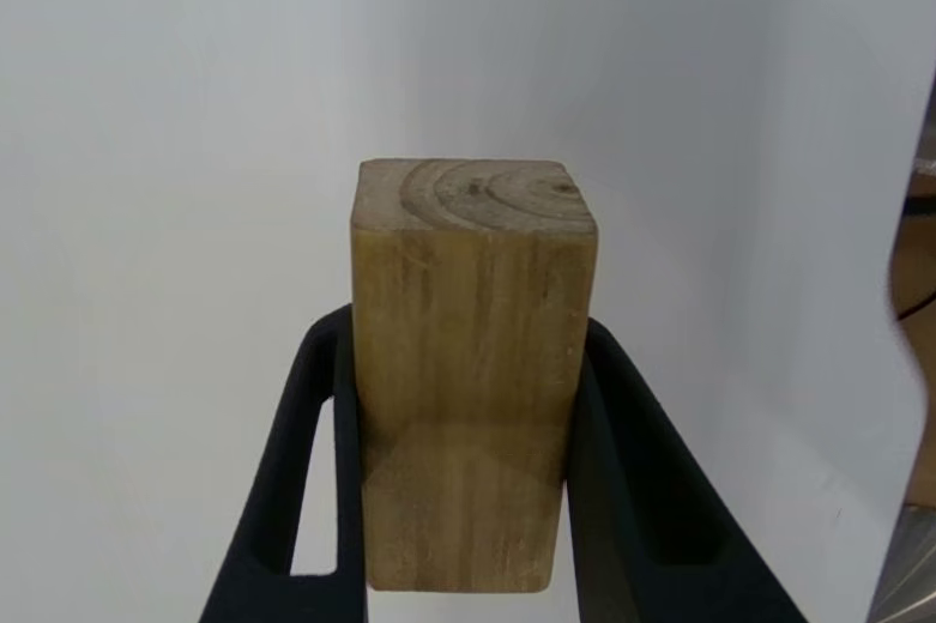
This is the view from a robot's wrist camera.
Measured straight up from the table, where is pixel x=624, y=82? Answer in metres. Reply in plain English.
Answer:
Its height is 0.000 m.
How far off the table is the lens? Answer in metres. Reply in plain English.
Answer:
The camera is at 0.227 m.
